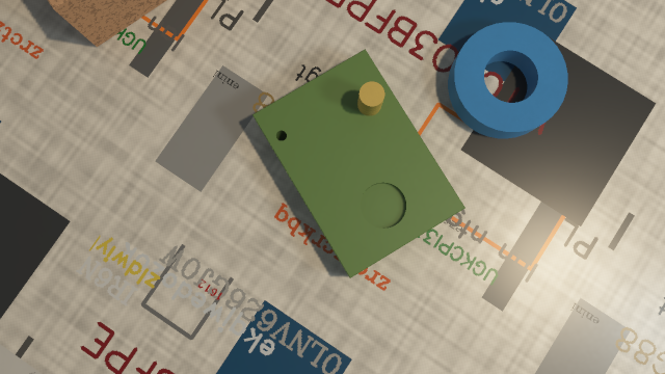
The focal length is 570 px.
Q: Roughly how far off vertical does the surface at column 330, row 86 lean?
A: About 90 deg
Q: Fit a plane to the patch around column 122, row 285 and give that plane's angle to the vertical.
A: About 90 deg
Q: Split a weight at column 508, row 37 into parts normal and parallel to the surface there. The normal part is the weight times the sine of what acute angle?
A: About 90 deg
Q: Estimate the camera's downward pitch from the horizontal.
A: About 83 deg
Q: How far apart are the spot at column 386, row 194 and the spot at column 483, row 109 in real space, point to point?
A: About 8 centimetres
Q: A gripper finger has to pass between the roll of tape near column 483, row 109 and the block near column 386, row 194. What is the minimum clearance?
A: About 3 centimetres
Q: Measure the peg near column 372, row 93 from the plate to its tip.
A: About 2 centimetres
